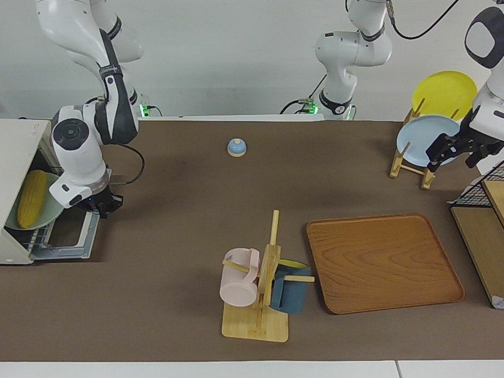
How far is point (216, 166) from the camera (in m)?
1.119
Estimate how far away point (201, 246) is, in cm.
95.3
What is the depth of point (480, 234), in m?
0.973
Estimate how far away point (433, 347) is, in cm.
80.9
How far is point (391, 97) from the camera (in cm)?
199.7
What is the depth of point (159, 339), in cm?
80.9
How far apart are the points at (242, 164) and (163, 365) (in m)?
0.635
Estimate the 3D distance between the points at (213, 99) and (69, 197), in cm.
133.5
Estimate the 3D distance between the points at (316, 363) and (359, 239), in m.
0.360
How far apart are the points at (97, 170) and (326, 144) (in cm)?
77.8
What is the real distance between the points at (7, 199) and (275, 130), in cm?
84.5
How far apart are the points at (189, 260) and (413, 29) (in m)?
1.589
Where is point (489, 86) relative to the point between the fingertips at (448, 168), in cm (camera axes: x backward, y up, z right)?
16.8, 13.2, -3.8
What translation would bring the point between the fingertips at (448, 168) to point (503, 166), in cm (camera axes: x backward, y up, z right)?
-11.6, 1.1, 21.6
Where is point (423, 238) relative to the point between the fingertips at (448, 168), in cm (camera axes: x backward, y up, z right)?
-21.8, -19.1, 7.1
